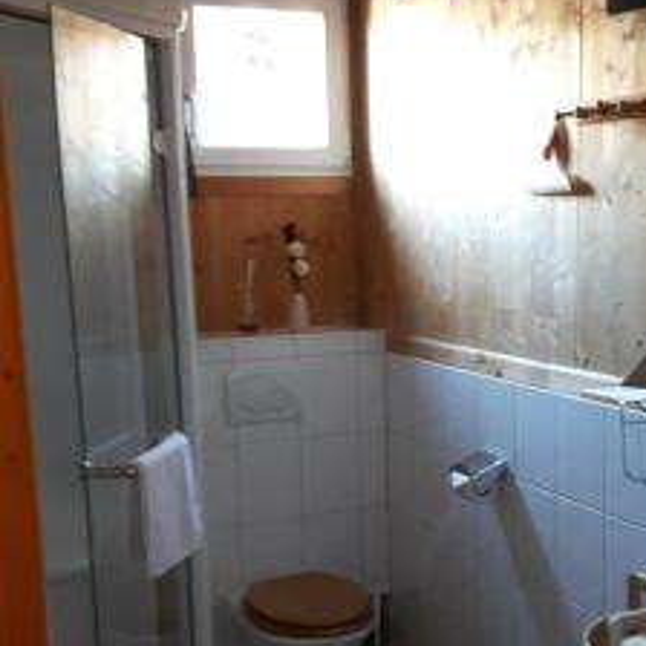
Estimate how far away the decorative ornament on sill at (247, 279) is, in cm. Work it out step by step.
Edges: (248, 238), (248, 333)
True size: about 30.4 cm
Size in the image = 333 - 238 = 95 px
Focal length: about 1170 px
Distance from the camera = focal length * true size / size in the image = 1170 * 30.4 / 95 = 374.4 cm
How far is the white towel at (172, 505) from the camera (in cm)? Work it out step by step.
Edges: (162, 438), (177, 567)
True size: about 30.4 cm
Size in the image = sqrt((177 - 162)^2 + (567 - 438)^2) = 130 px
Distance from the camera = focal length * true size / size in the image = 1170 * 30.4 / 130 = 273.6 cm
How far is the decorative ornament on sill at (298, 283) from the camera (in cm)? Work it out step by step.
Edges: (294, 222), (302, 331)
True size: about 35.4 cm
Size in the image = sqrt((302 - 294)^2 + (331 - 222)^2) = 109 px
Distance from the camera = focal length * true size / size in the image = 1170 * 35.4 / 109 = 380.0 cm
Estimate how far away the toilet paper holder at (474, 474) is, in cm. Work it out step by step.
Edges: (447, 474), (509, 474)
True size: about 16.8 cm
Size in the image = 509 - 447 = 62 px
Distance from the camera = focal length * true size / size in the image = 1170 * 16.8 / 62 = 317.0 cm
